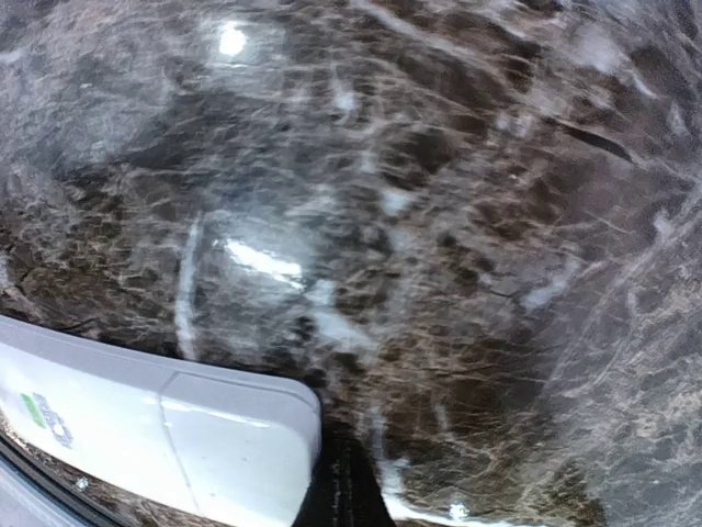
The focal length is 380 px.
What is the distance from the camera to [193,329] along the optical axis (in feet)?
0.29

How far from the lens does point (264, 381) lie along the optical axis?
0.09 meters

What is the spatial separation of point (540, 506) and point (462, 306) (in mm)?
84

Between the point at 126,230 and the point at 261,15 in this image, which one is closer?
the point at 261,15

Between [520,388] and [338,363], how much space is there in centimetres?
4.4

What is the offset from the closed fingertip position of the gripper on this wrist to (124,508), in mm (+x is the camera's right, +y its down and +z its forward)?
(-108, 70, 45)

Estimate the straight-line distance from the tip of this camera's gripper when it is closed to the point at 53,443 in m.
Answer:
0.11

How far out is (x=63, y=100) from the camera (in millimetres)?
72

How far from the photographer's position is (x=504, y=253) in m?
0.07

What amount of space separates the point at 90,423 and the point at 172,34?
0.343ft

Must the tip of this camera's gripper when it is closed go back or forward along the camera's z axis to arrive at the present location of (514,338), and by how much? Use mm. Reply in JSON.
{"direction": "back", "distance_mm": 18}

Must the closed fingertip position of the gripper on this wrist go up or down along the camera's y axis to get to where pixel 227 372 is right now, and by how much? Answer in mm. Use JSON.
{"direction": "up", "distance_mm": 26}

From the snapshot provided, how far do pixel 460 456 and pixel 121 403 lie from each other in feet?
0.30

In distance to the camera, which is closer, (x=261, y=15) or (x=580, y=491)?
(x=261, y=15)

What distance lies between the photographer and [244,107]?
0.222ft

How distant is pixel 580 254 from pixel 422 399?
49 millimetres

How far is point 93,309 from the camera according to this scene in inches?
3.64

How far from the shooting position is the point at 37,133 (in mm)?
76

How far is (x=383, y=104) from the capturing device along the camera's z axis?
0.06m

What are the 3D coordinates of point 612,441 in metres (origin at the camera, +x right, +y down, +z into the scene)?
(0.080, 0.052, 0.082)

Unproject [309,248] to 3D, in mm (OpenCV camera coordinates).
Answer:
(-6, -3, 76)

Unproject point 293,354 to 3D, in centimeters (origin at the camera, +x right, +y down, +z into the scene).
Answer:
(-1.1, 2.1, 8.5)

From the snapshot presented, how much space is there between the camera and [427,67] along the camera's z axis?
0.06 meters

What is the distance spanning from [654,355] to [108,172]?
0.14m
